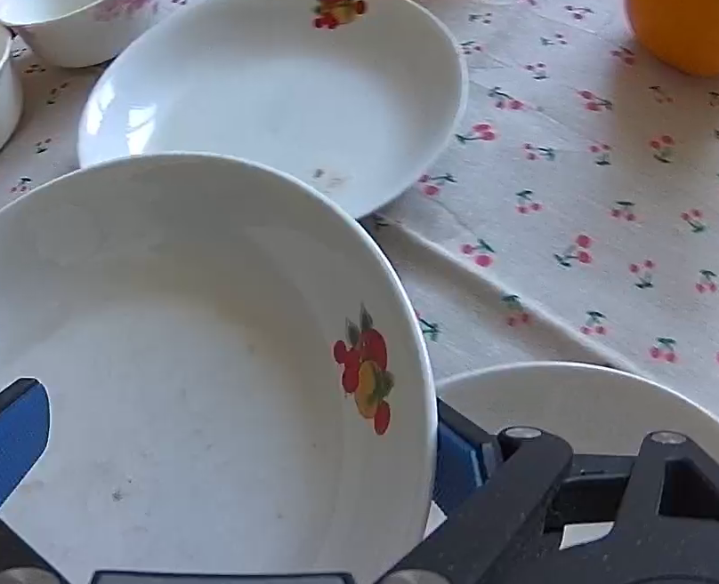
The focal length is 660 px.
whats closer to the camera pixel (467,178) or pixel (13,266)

pixel (13,266)

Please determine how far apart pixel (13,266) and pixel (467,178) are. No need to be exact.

19 cm

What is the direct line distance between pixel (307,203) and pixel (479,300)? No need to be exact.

12 cm

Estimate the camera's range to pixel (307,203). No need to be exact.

15 cm

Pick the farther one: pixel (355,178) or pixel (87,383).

pixel (355,178)

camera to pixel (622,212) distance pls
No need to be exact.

27 cm

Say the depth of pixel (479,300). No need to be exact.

26 cm

